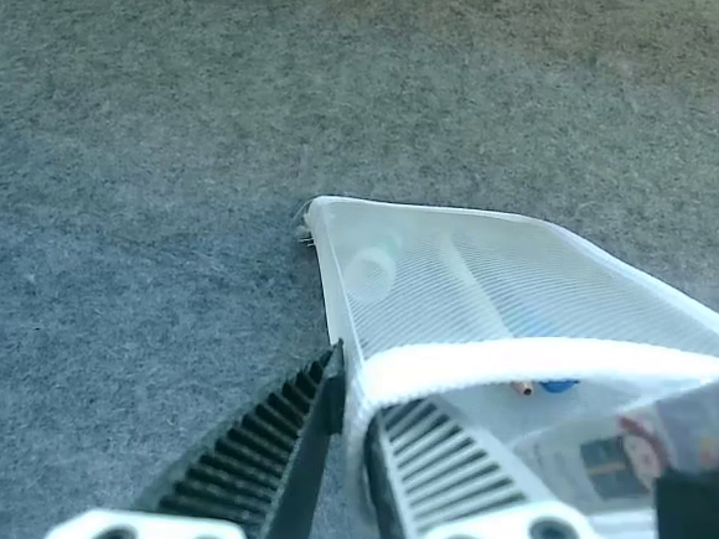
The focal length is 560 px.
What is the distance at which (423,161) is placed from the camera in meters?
0.323

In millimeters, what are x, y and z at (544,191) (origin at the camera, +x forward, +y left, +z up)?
(320, -106, 45)

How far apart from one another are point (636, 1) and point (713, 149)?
0.126 metres

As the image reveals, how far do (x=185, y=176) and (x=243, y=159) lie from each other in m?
0.033

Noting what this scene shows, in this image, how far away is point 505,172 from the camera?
1.062 ft

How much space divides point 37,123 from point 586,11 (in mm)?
355

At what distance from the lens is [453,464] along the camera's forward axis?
0.318ft

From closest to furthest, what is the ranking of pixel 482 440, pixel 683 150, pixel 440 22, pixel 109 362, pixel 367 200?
pixel 482 440
pixel 109 362
pixel 367 200
pixel 683 150
pixel 440 22

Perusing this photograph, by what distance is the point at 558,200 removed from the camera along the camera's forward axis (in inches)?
12.54

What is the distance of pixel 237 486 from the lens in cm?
9.1

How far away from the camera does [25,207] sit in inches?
11.52

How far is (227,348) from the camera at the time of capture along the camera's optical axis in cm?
26.7

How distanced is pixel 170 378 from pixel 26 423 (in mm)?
63

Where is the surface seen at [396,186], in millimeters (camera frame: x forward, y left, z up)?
(314, -21, 47)

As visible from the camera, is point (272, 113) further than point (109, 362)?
Yes

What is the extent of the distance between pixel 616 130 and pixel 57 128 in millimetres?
326

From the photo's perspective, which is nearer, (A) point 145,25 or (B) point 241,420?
(B) point 241,420

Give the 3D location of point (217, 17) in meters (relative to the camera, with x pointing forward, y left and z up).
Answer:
(0.358, 0.090, 0.159)

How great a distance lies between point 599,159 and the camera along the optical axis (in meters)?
0.333

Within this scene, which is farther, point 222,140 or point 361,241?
point 222,140

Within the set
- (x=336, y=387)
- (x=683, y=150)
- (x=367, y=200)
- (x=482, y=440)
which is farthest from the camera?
(x=683, y=150)

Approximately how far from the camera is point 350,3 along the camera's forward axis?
0.372 metres

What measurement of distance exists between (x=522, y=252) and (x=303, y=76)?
0.172 m
